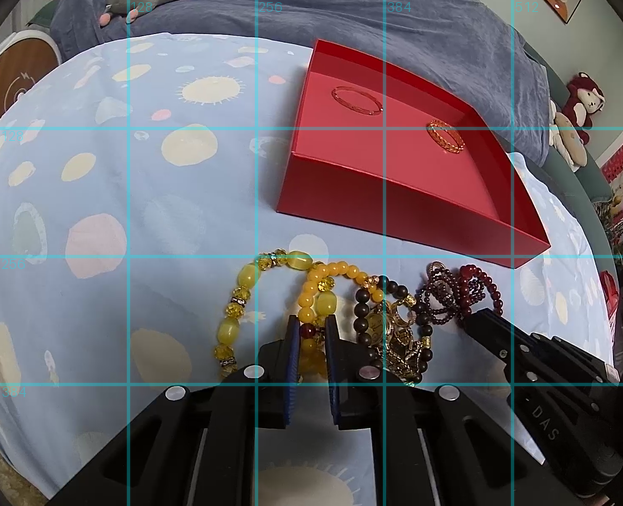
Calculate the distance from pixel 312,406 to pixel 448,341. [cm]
Approx. 10.0 cm
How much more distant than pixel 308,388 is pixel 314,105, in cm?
Approx. 11.3 cm
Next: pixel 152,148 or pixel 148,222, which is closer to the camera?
Pixel 148,222
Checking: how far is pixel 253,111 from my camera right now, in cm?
Approx. 20.4 cm
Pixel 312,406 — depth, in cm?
Approx. 11.2 cm
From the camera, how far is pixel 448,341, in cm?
Approx. 14.9 cm
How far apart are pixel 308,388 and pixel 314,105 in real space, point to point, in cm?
Approx. 24.3 cm
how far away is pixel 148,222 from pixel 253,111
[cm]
Approx. 13.7 cm
